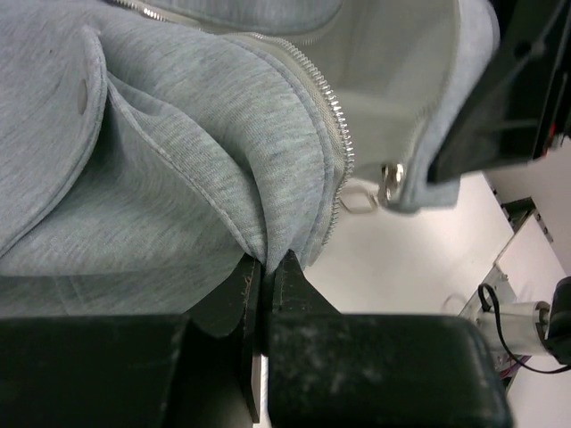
The difference in camera distance, the spot at pixel [543, 349] minus the spot at pixel [95, 289], is twenty-seven centimetres.
Comparing how far the spot at pixel [266, 277] and the spot at pixel [417, 199] are from the camera, the farther is the spot at pixel [417, 199].
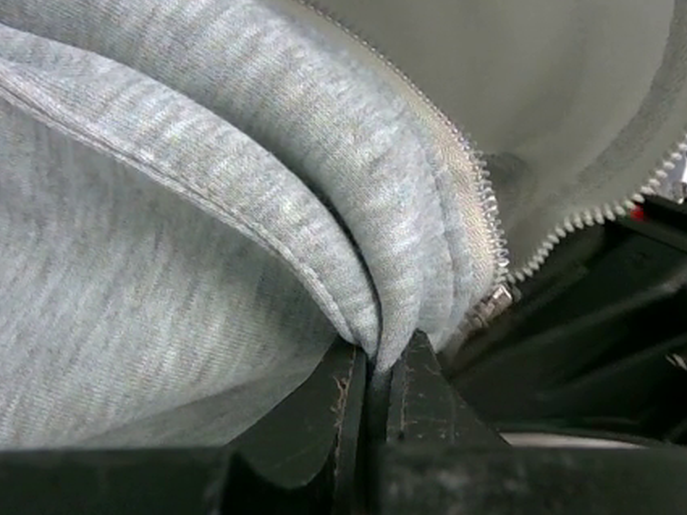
Comparing how far the spot at pixel [400, 175] and the spot at pixel [348, 454] are from the camera, the farther is the spot at pixel [400, 175].
